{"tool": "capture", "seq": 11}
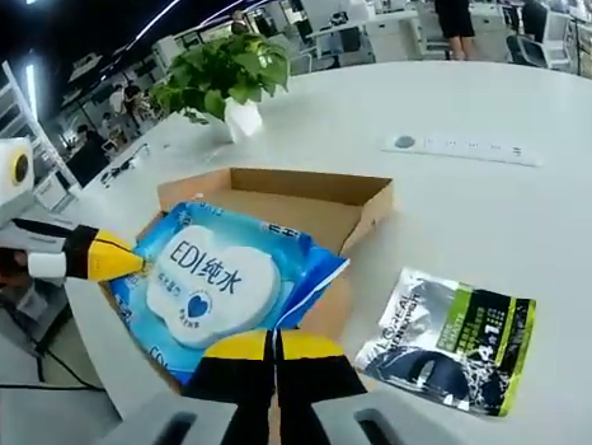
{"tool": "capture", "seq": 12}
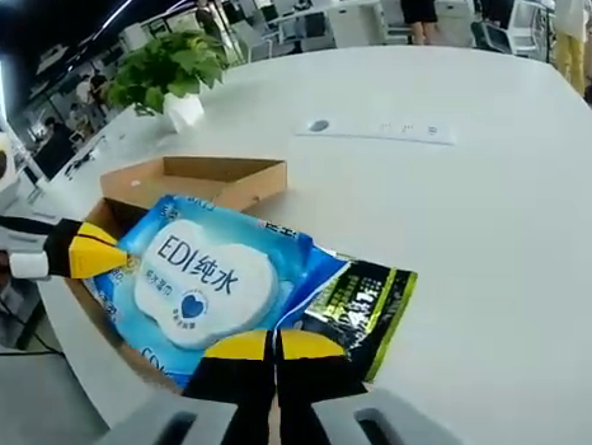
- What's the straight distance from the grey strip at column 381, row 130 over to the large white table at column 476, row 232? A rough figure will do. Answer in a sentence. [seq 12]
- It's about 25 centimeters.
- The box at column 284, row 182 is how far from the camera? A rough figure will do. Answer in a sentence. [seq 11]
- It's 41 centimeters away.
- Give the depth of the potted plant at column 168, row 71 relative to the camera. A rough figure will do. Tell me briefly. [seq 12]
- Approximately 55 centimeters.
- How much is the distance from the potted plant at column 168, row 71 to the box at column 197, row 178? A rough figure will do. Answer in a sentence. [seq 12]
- My estimate is 36 centimeters.
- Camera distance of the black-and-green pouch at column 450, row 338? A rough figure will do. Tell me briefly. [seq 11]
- Roughly 20 centimeters.
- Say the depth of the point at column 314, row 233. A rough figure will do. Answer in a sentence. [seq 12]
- That's 33 centimeters.
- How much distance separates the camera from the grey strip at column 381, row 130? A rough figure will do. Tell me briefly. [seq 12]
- 43 centimeters from the camera.
